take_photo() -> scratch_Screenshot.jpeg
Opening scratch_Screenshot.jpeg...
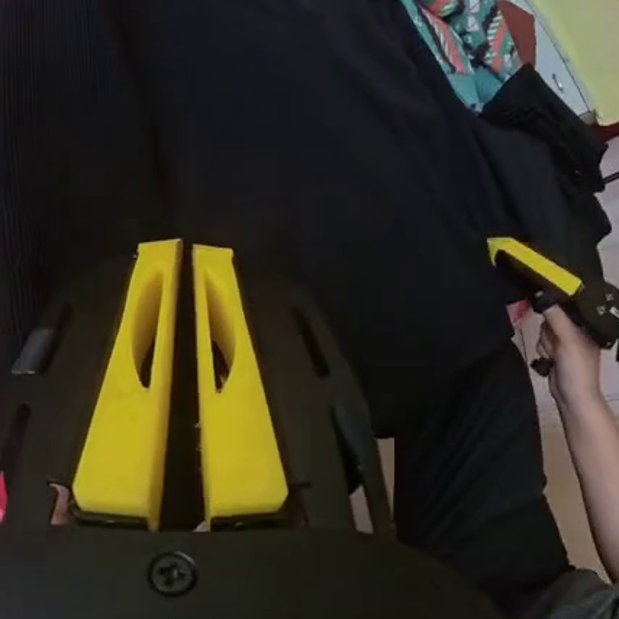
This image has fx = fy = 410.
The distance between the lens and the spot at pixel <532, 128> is 891 millimeters.
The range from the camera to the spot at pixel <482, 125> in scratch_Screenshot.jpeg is 742 millimeters.
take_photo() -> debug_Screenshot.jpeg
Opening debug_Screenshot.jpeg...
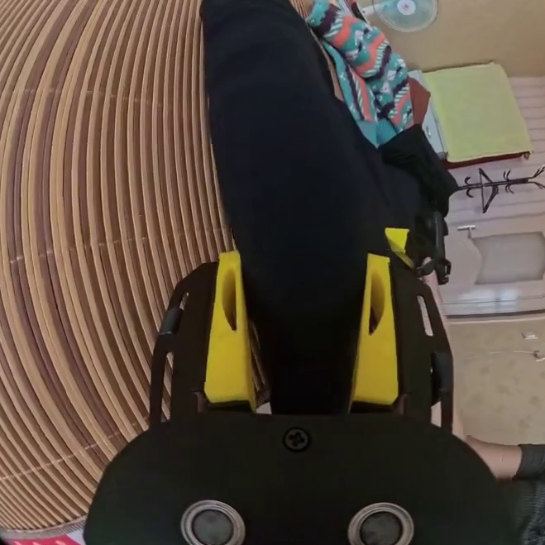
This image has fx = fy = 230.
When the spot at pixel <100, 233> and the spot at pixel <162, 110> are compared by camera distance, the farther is the spot at pixel <162, 110>.
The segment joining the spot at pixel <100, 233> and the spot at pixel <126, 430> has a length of 132 millimeters.
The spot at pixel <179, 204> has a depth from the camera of 175 millimeters.
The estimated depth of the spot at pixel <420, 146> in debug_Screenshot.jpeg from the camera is 630 millimeters.
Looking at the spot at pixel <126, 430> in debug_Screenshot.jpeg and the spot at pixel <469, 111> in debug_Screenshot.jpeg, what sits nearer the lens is the spot at pixel <126, 430> in debug_Screenshot.jpeg.
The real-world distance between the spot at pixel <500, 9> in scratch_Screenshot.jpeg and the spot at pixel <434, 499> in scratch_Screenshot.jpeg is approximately 1199 millimeters.
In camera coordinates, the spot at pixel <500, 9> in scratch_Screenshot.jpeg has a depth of 929 millimeters.
